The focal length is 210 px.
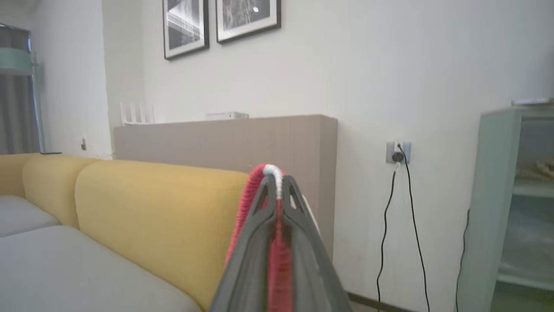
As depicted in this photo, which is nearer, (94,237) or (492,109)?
(492,109)

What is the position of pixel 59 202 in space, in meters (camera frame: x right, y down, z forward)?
(-1.312, 0.221, 1.215)

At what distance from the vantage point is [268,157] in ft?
2.854

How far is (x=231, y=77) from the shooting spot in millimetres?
1246

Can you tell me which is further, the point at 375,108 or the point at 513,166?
the point at 375,108

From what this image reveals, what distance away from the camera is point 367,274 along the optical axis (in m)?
1.001

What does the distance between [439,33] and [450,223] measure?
2.443 feet

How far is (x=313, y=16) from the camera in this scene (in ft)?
3.239

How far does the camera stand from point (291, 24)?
1040 millimetres

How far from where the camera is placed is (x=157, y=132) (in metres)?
1.224

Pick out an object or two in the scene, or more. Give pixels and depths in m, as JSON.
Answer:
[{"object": "framed prints", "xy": [186, 28], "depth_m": 1.290}]

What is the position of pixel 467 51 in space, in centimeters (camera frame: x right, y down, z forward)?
(70.2, -42.3, 74.4)

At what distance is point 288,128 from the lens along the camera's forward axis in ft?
2.674

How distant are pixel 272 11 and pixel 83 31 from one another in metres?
1.577

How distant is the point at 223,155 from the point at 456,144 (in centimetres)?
96.5

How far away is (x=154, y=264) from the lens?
0.762 metres

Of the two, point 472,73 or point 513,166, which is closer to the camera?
point 513,166

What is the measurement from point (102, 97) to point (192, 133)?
3.143 ft
